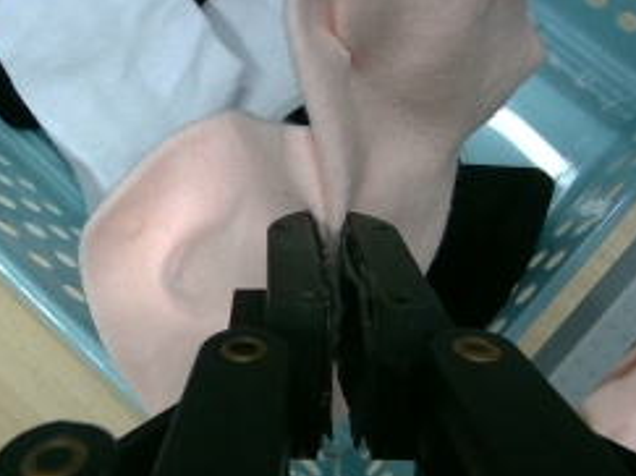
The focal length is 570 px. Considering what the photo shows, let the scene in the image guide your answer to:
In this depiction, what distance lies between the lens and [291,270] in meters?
0.090

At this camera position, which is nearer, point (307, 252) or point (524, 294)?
point (307, 252)

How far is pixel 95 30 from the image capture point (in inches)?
8.82

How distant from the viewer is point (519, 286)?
203 mm

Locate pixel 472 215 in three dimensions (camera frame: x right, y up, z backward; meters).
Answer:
(0.055, 0.008, -0.208)

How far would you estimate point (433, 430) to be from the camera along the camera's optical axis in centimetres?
7.5

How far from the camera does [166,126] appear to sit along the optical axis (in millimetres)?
206

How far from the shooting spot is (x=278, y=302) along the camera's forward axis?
0.081 meters

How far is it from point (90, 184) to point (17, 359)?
0.278 feet

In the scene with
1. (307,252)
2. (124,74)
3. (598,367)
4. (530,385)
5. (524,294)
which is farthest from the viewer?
(124,74)

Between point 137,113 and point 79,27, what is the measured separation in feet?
0.174

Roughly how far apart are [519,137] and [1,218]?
19.2 centimetres

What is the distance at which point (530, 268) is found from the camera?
208mm

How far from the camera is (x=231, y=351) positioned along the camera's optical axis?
0.073m

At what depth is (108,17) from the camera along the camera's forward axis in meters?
0.224

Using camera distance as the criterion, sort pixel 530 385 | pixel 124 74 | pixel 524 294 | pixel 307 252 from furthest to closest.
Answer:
pixel 124 74
pixel 524 294
pixel 307 252
pixel 530 385

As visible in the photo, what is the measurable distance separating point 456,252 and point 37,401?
180 mm

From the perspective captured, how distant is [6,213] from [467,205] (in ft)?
0.517

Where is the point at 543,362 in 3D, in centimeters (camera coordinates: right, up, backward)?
(5.9, -3.3, -15.4)

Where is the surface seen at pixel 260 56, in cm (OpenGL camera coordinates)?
(-2.2, 6.9, -21.2)

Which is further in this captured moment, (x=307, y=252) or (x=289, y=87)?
(x=289, y=87)

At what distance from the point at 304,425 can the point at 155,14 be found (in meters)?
0.186

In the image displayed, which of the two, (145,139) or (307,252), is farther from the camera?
(145,139)
